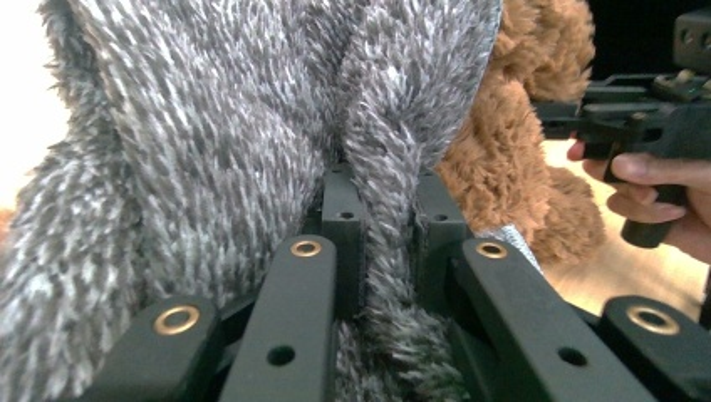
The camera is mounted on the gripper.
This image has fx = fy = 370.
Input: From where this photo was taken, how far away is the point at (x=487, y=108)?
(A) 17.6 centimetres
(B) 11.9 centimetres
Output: A
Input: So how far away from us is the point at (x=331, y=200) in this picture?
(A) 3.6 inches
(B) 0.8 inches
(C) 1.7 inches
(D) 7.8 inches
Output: A
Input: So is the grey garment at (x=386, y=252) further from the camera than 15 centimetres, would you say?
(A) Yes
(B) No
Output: B
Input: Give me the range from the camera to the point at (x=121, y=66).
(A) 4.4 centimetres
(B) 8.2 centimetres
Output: B
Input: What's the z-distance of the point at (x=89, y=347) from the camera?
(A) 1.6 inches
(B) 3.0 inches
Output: B
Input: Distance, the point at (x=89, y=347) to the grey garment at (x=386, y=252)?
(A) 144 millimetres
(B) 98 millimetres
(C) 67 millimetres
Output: C
